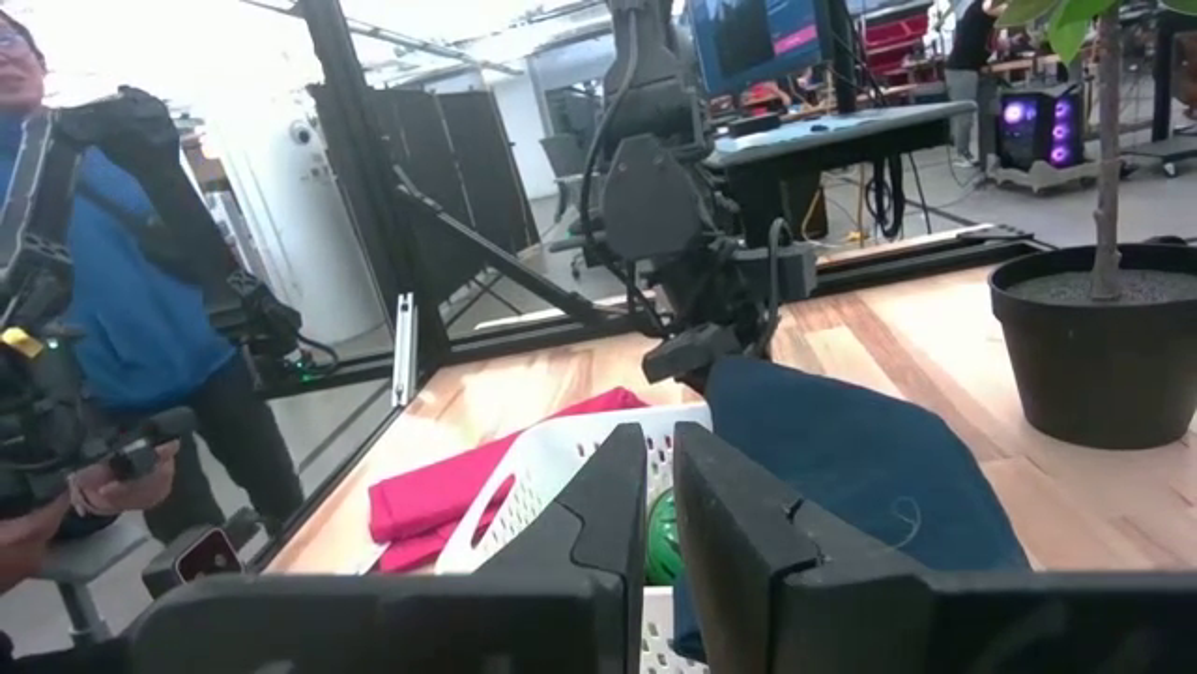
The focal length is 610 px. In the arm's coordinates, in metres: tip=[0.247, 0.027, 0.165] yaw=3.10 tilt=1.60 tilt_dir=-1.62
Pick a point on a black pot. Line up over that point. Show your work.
Black pot: pixel (1104, 358)
Going straight down, the gripper lands: below the image
Gap right in the image ~ 0.260 m
Gap up in the image ~ 0.223 m
Image right, in the arm's axes = (cos(yaw), sin(yaw)) = (cos(3.10), sin(3.10)) = (-0.999, 0.042)
Image up, in the arm's axes = (-sin(yaw), cos(yaw)) = (-0.042, -0.999)
Move = gap right * image right + gap up * image up = 0.260 * (-0.999, 0.042) + 0.223 * (-0.042, -0.999) = (-0.269, -0.212) m
Target = tip + move = (0.247, 0.027) + (-0.269, -0.212) = (-0.022, -0.185) m
Distance to move = sqrt((-0.269)**2 + (-0.212)**2) = 0.342 m
Lined up before moving (within 0.02 m)? 0.342 >= 0.02, so no
